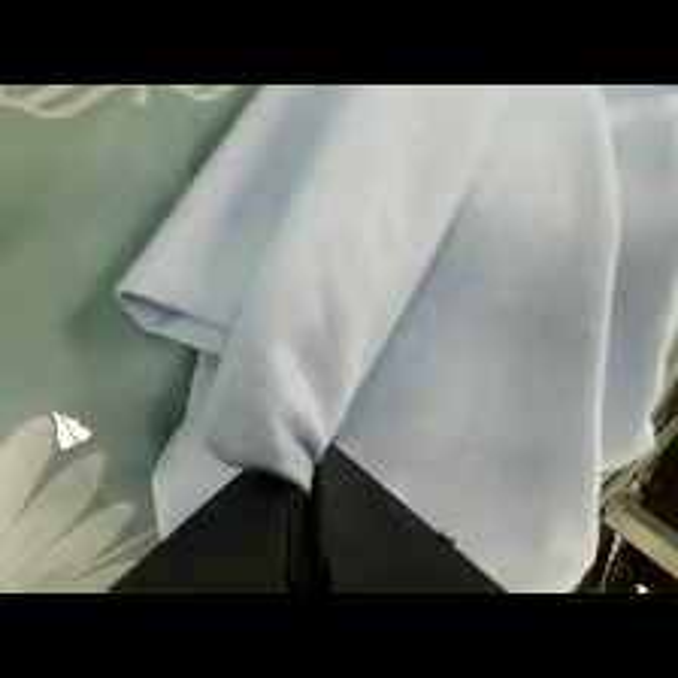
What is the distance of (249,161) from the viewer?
0.545 feet

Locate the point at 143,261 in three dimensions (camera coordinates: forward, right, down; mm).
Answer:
(159, -38, -19)

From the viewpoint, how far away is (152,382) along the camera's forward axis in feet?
0.584

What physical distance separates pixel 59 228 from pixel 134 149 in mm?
23

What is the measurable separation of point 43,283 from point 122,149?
3.2 centimetres

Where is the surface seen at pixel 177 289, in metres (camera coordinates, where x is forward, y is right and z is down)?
(0.161, -0.031, -0.014)

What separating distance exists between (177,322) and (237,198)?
0.032 m

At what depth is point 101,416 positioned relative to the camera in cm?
17.0

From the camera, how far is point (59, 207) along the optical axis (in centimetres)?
14.4

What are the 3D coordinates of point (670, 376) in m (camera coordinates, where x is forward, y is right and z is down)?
(0.554, 0.270, 0.020)

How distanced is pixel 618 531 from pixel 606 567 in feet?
0.248

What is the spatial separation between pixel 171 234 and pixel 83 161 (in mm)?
25

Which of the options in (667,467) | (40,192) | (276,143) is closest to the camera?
(40,192)

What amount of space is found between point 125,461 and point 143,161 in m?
0.074

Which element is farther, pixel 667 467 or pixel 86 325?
pixel 667 467

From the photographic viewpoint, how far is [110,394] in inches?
6.70

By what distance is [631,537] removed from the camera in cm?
50.9

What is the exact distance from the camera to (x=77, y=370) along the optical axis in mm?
162

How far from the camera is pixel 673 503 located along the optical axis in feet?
1.755

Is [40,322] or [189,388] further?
[189,388]

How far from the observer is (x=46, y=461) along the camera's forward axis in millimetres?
165

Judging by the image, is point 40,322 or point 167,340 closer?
point 40,322

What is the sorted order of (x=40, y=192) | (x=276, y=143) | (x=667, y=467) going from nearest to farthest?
(x=40, y=192)
(x=276, y=143)
(x=667, y=467)
